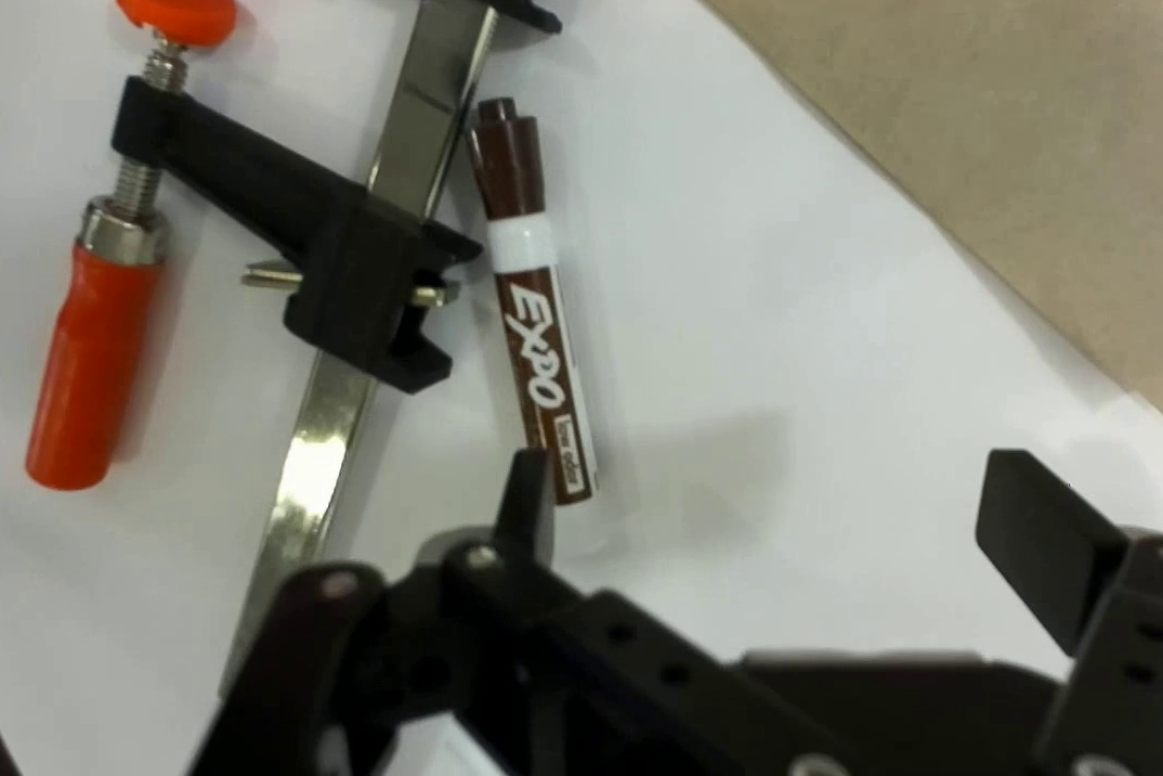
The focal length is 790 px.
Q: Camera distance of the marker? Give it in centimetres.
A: 18
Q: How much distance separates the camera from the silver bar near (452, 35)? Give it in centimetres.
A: 18
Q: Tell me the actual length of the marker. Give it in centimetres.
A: 10
